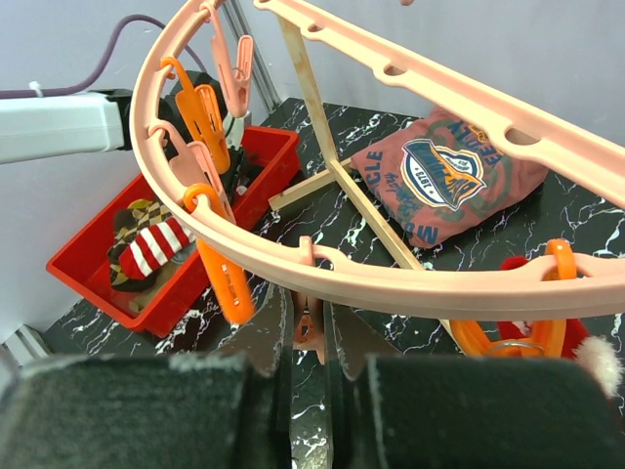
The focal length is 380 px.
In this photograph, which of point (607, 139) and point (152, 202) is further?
point (152, 202)

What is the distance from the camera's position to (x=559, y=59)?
1.752ft

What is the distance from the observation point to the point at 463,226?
0.543m

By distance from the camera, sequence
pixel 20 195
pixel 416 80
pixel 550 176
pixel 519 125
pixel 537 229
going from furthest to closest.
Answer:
pixel 20 195, pixel 550 176, pixel 537 229, pixel 416 80, pixel 519 125

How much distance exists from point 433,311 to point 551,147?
0.212 ft

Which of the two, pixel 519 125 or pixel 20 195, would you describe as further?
pixel 20 195

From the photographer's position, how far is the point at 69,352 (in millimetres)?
639

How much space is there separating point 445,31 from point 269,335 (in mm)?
656

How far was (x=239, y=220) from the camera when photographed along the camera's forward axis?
0.649 m

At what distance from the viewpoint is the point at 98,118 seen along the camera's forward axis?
386mm

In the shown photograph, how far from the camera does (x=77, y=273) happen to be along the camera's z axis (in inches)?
27.96

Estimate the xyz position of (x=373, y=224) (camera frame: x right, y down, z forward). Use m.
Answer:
(0.088, -0.022, 0.593)

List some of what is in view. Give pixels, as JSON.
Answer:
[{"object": "pink clip", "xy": [311, 327]}, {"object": "salmon-pink hanger", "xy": [410, 283]}]

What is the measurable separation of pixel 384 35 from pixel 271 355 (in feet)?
2.353

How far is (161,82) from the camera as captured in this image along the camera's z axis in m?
0.211

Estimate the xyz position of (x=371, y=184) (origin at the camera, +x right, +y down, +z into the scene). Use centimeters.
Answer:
(9.3, -9.2, 64.7)

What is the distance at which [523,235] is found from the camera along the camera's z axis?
20.96 inches

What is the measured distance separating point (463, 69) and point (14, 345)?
92.6cm
